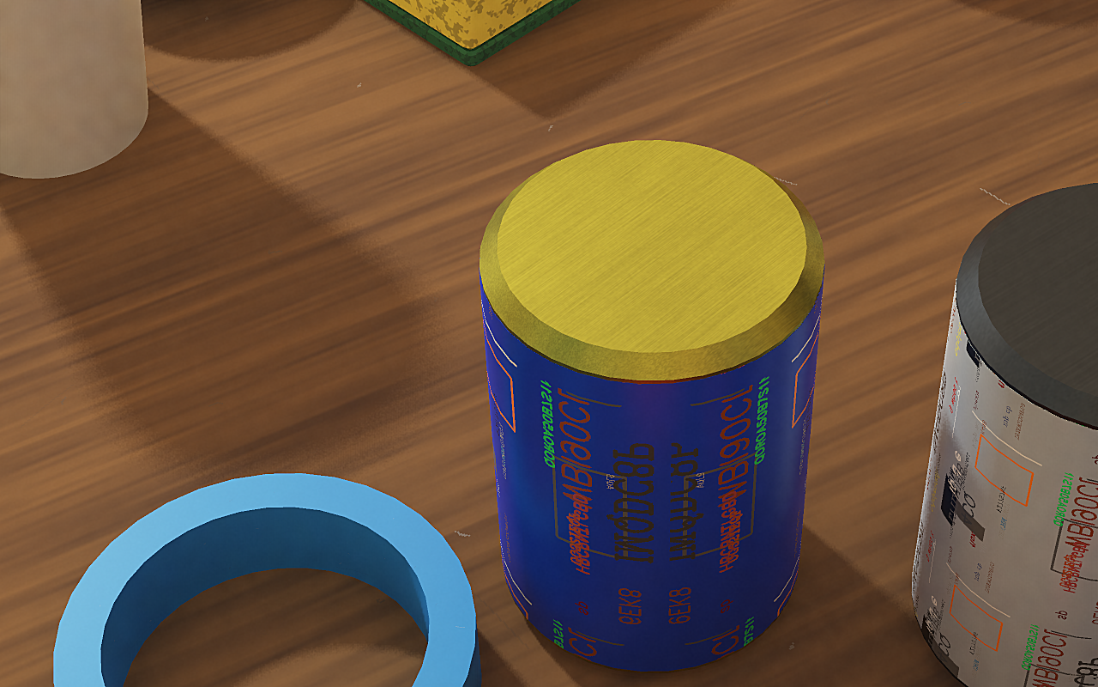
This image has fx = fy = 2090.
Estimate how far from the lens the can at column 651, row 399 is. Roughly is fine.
Around 43cm.
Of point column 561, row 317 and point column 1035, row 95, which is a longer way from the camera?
Point column 1035, row 95.
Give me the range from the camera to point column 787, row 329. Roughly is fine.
Around 43cm.
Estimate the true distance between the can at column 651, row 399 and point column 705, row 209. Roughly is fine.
Around 5cm.
